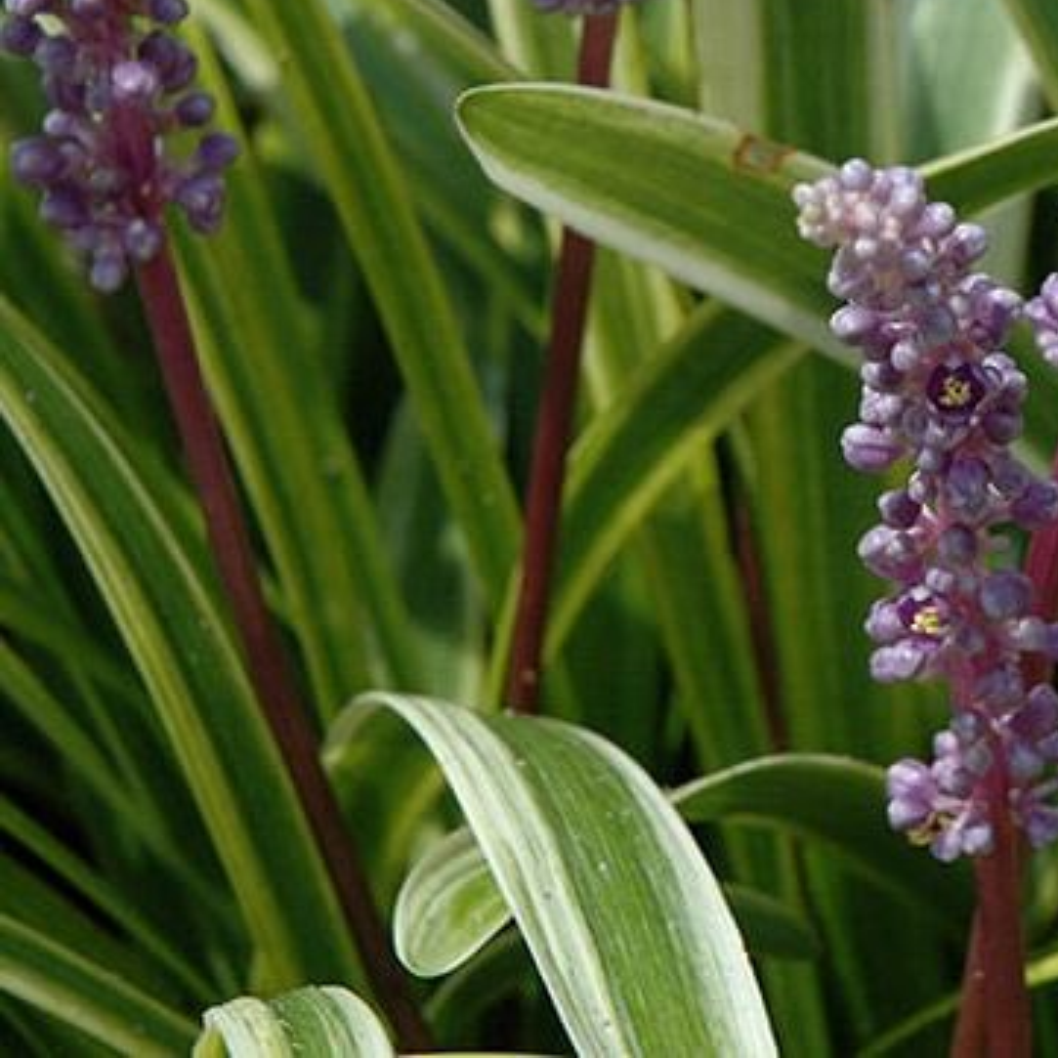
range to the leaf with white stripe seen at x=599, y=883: 513 mm
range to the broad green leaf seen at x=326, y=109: 627 mm
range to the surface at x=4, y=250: 676 mm
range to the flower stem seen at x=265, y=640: 564 mm
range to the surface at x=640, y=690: 665 mm
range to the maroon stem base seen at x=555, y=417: 579 mm
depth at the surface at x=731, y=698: 634 mm
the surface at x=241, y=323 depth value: 636 mm
